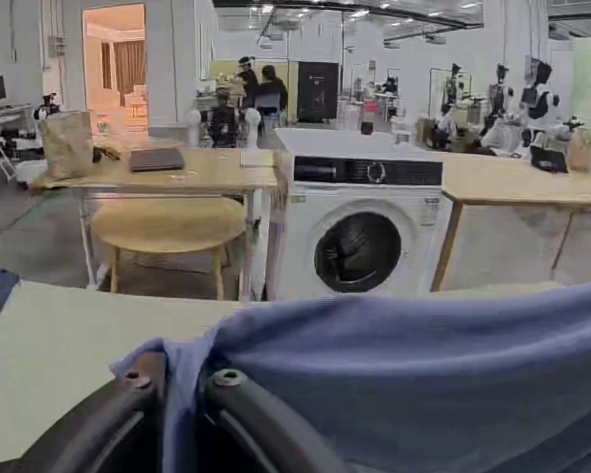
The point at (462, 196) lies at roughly 4.3 feet from the camera.
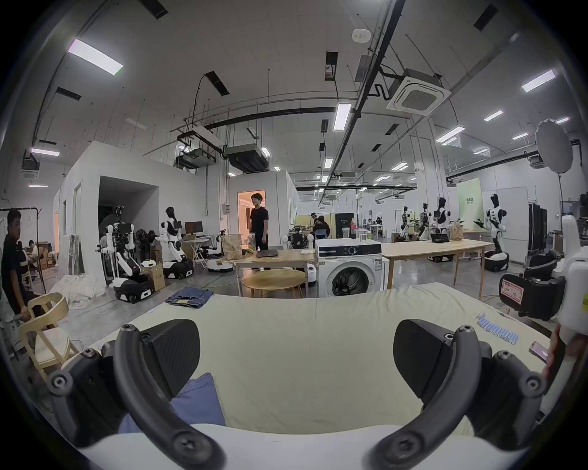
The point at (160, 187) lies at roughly 12.8 feet from the camera.
